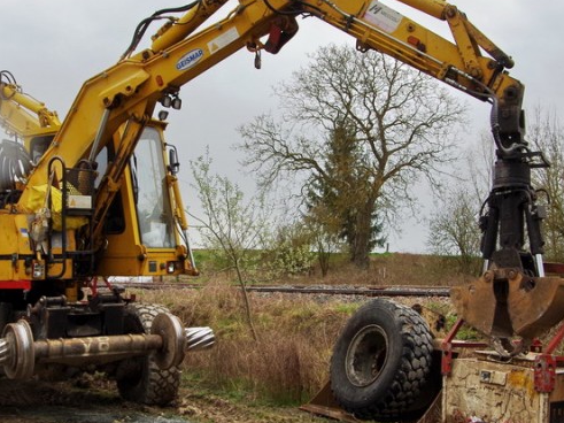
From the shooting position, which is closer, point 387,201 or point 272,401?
point 272,401

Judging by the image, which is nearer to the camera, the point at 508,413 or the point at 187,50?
the point at 508,413

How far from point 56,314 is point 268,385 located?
2.51 m

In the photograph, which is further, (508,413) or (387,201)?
(387,201)

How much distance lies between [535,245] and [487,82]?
4.51 feet

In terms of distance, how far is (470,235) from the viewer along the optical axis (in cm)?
2804

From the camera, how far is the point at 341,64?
31.5m

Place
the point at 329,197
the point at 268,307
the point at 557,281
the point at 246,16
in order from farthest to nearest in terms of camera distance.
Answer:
the point at 329,197
the point at 268,307
the point at 246,16
the point at 557,281

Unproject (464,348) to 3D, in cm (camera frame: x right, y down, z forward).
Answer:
(158, 119, 750)

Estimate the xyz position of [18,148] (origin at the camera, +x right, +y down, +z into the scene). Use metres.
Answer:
(-3.14, -0.75, 9.86)

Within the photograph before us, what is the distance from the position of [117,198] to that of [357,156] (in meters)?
22.6

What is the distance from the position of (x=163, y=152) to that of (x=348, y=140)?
871 inches

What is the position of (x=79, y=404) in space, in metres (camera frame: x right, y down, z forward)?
(-2.24, 2.13, 9.24)

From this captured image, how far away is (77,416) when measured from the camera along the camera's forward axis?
846 cm

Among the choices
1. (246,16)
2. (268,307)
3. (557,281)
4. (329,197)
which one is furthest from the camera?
(329,197)

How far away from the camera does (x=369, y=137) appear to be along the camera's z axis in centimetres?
3142

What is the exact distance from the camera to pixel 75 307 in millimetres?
8437

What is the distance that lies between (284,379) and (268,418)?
3.14ft

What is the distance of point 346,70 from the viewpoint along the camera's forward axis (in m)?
31.5

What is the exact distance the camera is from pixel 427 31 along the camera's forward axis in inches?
286

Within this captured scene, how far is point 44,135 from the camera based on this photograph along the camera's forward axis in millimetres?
10157

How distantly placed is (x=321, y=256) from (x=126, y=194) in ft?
62.4

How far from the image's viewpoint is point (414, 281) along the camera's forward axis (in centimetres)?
2528
